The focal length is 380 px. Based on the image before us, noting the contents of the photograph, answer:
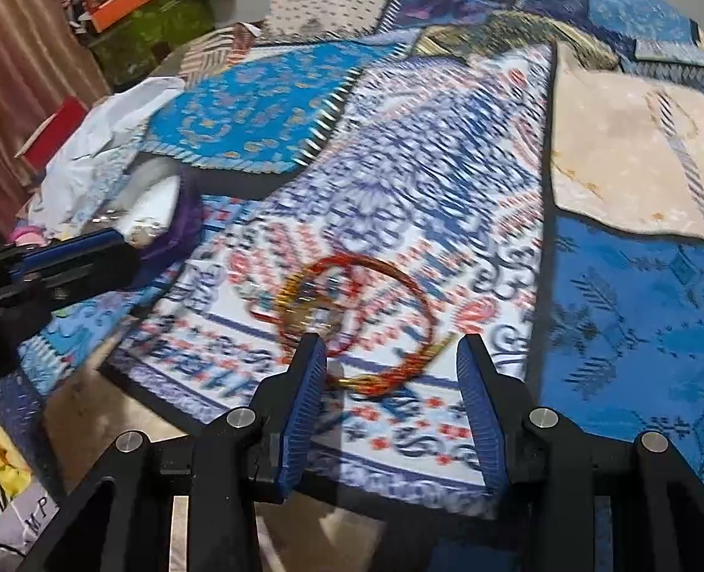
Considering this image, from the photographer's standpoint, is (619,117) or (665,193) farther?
(619,117)

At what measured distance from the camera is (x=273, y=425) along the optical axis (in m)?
0.079

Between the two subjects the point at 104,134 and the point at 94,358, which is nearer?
the point at 94,358

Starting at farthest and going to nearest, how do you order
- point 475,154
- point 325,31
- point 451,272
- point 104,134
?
1. point 104,134
2. point 325,31
3. point 475,154
4. point 451,272

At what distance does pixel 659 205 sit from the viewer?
14.8 cm

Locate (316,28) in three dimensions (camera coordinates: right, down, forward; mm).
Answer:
(-66, -401, 503)

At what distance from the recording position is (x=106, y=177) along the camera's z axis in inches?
13.86

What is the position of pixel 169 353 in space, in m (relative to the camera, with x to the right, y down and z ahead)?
(-0.079, 0.030, 0.152)

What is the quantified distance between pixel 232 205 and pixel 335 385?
0.572 ft

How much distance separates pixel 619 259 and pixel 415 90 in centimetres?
20.3

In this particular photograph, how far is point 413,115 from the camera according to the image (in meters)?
0.194

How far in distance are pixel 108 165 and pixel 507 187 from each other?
0.407 metres

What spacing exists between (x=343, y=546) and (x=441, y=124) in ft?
0.621

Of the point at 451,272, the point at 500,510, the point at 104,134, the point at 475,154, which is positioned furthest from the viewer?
the point at 104,134

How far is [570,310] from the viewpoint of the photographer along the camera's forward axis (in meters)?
0.124

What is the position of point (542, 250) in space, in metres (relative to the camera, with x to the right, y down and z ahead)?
(0.076, -0.013, 0.139)

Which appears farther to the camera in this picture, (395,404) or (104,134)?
(104,134)

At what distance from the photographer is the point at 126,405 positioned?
133 millimetres

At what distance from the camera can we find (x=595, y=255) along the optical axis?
133 millimetres

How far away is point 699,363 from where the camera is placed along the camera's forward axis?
0.313ft

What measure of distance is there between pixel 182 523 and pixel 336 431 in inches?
2.53

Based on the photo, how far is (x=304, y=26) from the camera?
0.512m

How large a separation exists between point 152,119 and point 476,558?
0.442 meters
